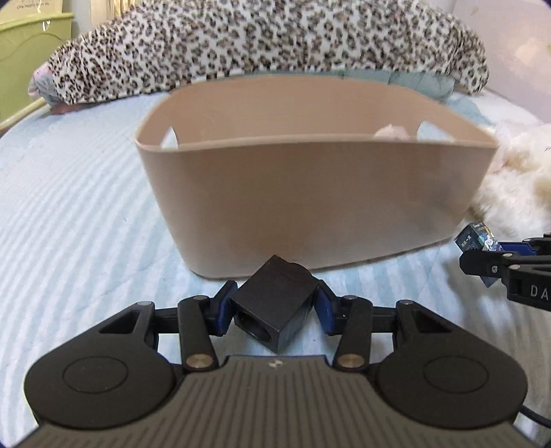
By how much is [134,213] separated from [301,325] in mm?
195

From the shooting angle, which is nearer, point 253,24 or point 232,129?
point 232,129

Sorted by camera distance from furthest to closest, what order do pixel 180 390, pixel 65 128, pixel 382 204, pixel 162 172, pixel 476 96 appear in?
pixel 476 96
pixel 65 128
pixel 382 204
pixel 162 172
pixel 180 390

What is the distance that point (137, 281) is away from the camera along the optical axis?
181 millimetres

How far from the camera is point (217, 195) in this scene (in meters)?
0.130

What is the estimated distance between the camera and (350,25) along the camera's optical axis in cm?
47.6

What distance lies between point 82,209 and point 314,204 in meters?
0.264

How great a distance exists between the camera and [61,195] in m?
0.252

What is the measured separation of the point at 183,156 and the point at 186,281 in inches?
4.29

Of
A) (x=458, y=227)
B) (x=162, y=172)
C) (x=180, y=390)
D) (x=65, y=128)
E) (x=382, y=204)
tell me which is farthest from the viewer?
(x=65, y=128)

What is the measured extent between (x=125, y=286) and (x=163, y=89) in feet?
1.940

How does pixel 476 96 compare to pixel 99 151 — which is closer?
pixel 99 151

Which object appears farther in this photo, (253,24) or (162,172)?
(253,24)

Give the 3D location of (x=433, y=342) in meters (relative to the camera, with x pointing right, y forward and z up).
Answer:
(0.047, 0.060, -0.035)

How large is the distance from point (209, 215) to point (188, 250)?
0.041 metres

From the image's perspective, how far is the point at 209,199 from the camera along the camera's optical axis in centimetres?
13.1

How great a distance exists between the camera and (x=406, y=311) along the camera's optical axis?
0.283ft

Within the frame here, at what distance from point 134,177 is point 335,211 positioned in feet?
0.842

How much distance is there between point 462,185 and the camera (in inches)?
6.27

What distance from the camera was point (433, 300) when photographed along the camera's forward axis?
175 mm

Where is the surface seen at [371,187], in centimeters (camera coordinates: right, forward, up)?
(5.4, 13.9, 2.1)

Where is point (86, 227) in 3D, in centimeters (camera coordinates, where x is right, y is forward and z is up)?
(-20.0, 21.7, -0.3)

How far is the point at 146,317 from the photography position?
0.265 ft
